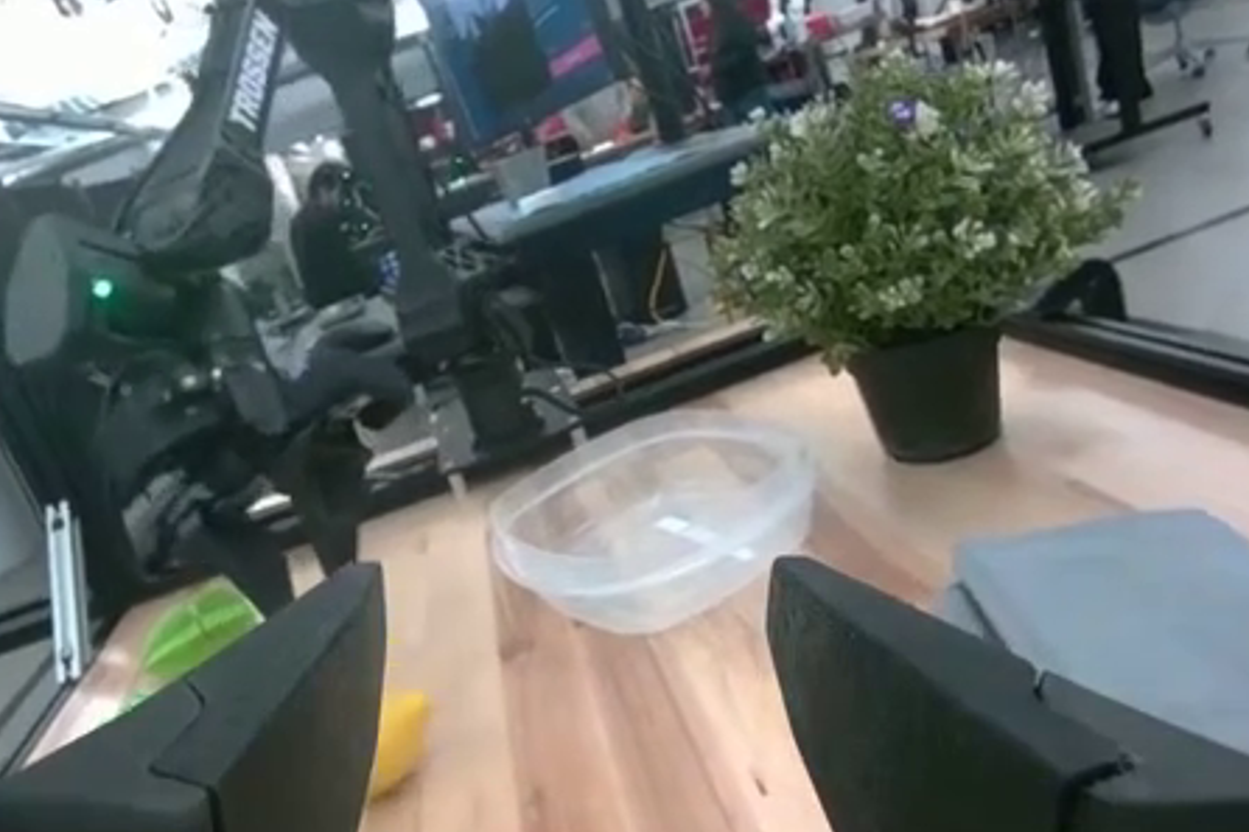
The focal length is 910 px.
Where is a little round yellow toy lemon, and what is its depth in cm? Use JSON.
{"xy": [407, 707], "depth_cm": 42.8}
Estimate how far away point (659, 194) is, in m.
1.097
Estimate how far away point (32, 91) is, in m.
4.068
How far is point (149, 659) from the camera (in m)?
0.599
